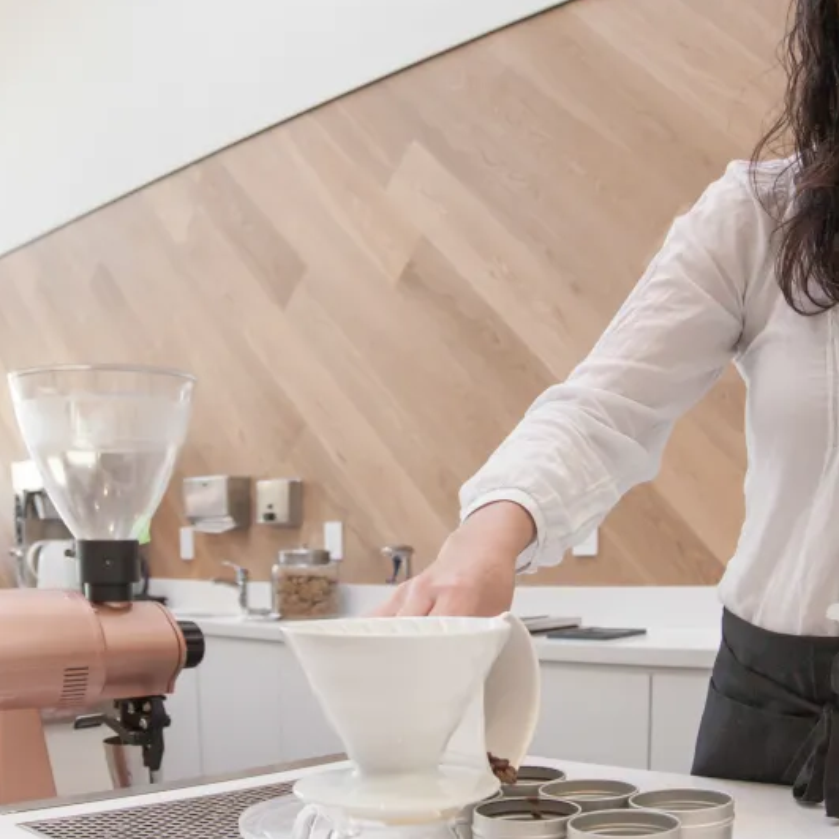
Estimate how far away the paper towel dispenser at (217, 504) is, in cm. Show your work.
Endpoints: (183, 504), (252, 504)
True span: about 24.1 cm
Apparent span = 252 - 183 = 69 px
Focal length: about 1290 px
Depth = focal length * true span / apparent span = 1290 * 24.1 / 69 = 450.6 cm
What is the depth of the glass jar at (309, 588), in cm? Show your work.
Endpoints: (305, 547), (305, 619)
True span: about 21.8 cm
Apparent span = 619 - 547 = 72 px
Depth = focal length * true span / apparent span = 1290 * 21.8 / 72 = 390.6 cm
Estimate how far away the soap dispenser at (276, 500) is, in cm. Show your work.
Endpoints: (278, 478), (278, 527)
True span: about 16.5 cm
Apparent span = 527 - 478 = 49 px
Depth = focal length * true span / apparent span = 1290 * 16.5 / 49 = 434.4 cm
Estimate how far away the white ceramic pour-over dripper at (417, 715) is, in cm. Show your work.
Endpoints: (298, 663), (538, 663)
True span: about 11.8 cm
Apparent span = 538 - 298 = 240 px
Depth = focal length * true span / apparent span = 1290 * 11.8 / 240 = 63.4 cm
